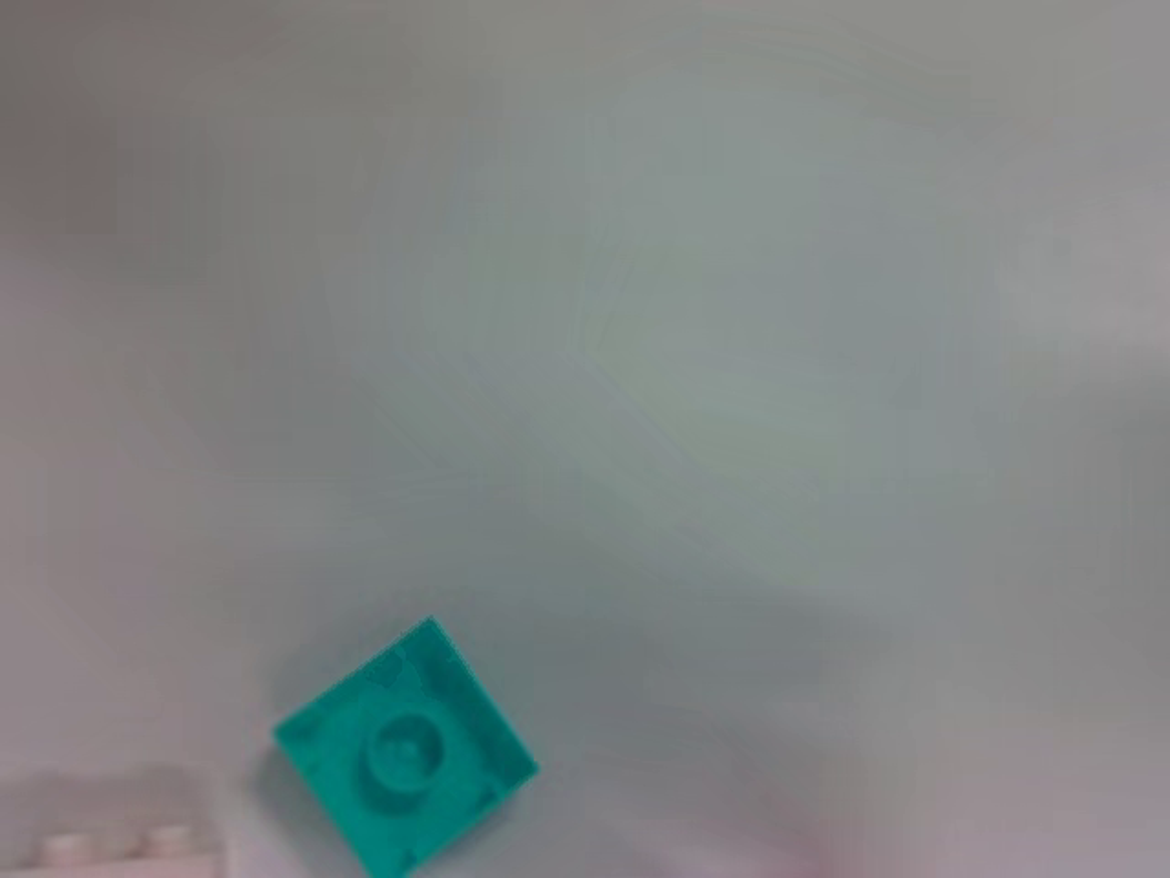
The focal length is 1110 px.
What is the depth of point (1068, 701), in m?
0.21
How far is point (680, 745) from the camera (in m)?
0.20
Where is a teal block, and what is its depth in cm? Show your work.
Position in the image: (408, 754)
Opposite edges: (326, 809), (486, 696)
Size in the image = sqrt((486 - 326)^2 + (809 - 696)^2) = 196 px
Real size ≈ 3.1 cm
Distance = focal length * real size / size in the image = 1110 * 3.1 / 196 = 17.6 cm
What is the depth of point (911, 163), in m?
0.24
